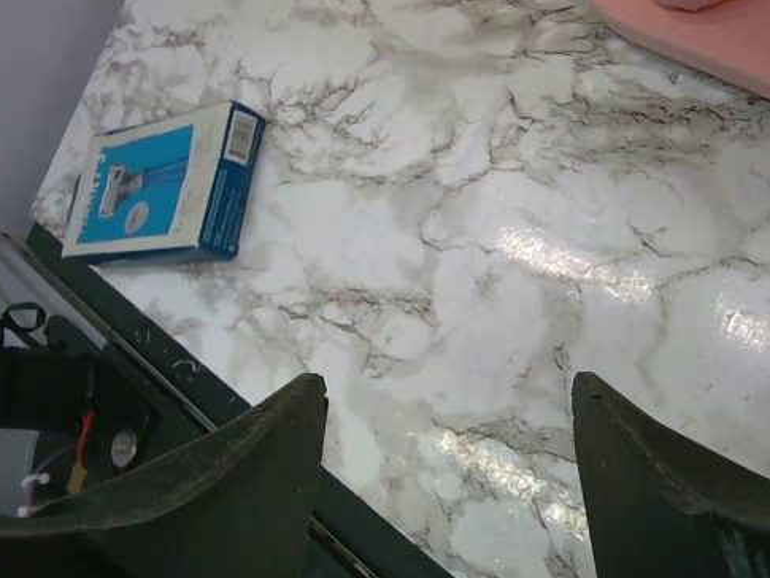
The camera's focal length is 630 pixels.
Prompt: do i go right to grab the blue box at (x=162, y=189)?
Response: No

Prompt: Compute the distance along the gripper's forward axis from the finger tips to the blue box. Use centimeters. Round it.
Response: 30 centimeters

